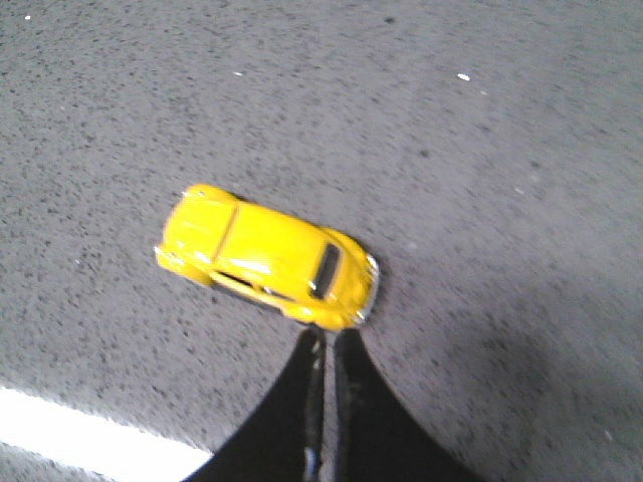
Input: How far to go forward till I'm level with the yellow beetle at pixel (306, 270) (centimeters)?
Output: Roughly 10.3 centimeters.
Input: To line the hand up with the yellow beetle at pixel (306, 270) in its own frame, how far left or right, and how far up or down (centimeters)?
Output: Left: 0.7 centimeters, down: 2.4 centimeters.
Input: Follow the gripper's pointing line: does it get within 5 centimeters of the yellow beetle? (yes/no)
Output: Yes.
